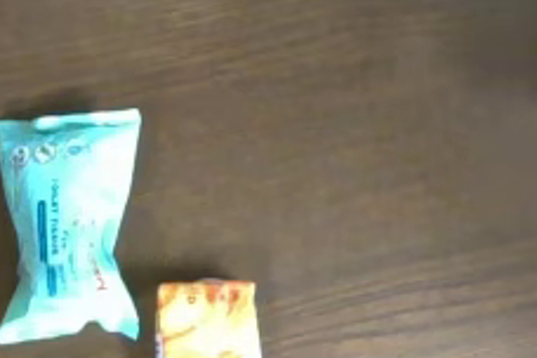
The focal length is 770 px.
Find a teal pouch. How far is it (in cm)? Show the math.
Location: (64, 156)
Opposite edges: (68, 116), (68, 333)
Apparent span = 333 - 116 = 217 px
Real span ≈ 11.5 cm
Distance from the camera = focal length * real span / apparent span = 770 * 11.5 / 217 = 40.8 cm
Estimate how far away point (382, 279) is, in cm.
44.0
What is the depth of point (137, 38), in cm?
44.3
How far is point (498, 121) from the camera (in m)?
0.452
